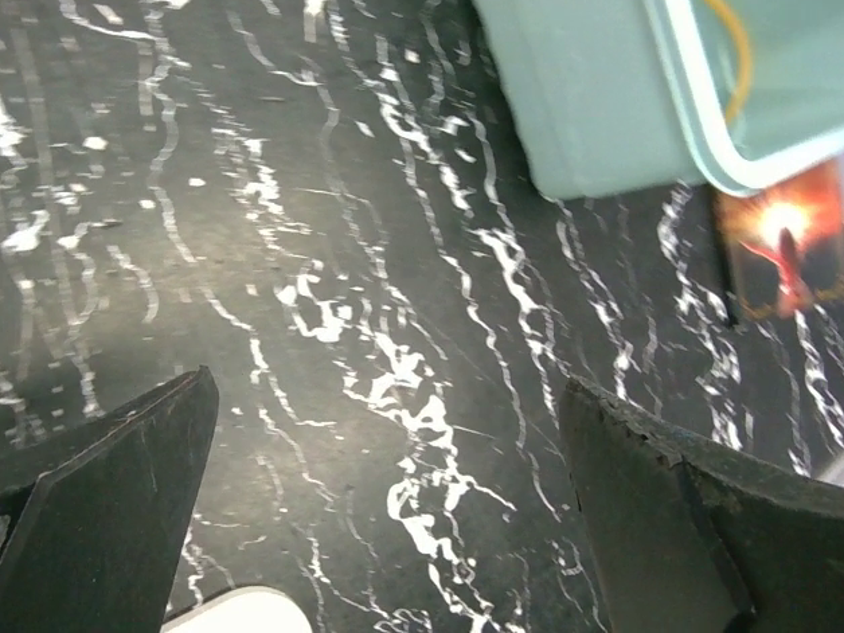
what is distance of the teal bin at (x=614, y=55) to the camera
28.3 centimeters
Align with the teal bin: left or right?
right
